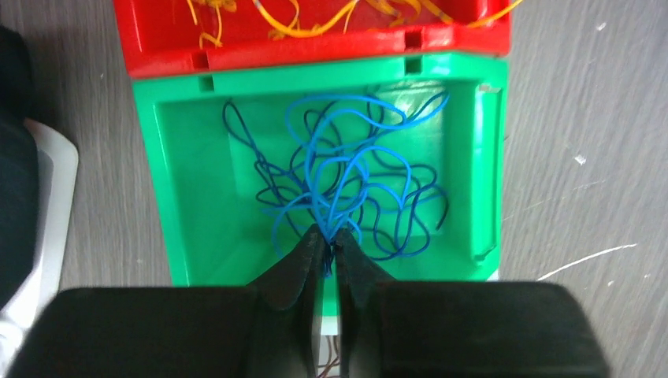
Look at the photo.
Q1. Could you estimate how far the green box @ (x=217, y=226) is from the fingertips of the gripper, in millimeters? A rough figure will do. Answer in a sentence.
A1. It's 88 millimeters.

